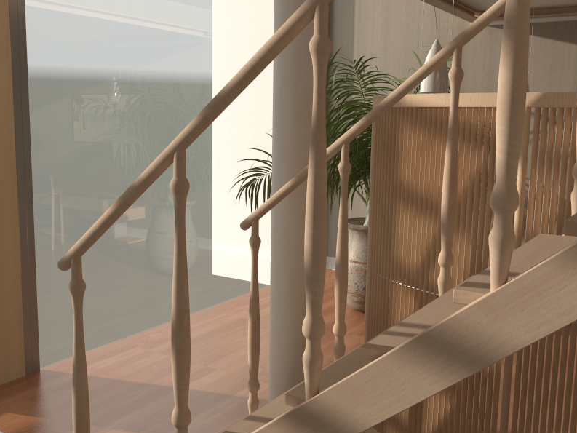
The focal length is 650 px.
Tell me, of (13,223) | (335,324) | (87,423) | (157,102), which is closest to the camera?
(87,423)

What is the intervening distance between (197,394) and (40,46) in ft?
7.16

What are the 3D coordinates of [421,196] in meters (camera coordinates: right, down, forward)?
(0.53, -0.08, 2.56)

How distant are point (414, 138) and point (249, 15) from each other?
3.19 metres

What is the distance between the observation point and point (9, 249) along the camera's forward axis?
3.67 meters

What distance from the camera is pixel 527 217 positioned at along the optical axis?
88.9 inches

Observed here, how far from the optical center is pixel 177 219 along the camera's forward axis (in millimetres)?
1704

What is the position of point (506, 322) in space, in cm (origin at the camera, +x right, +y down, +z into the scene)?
(42, 20, 124)

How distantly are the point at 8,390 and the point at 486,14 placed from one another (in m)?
3.15

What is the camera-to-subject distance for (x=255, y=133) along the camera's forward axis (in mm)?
5576

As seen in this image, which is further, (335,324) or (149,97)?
(149,97)

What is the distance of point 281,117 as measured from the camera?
2882mm

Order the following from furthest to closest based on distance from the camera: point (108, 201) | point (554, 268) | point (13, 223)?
point (108, 201)
point (13, 223)
point (554, 268)

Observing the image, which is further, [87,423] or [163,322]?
[163,322]

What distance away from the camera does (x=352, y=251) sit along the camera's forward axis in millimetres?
5115

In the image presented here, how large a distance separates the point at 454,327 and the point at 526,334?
0.14 meters

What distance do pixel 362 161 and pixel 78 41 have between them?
2.17 m

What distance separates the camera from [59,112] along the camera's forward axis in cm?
388

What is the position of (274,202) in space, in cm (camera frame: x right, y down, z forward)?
(-6, -6, 265)

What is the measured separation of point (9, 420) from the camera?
3281 millimetres

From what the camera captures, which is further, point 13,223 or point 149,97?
point 149,97

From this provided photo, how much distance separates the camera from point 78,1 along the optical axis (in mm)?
3915

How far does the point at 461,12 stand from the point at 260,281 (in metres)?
2.85
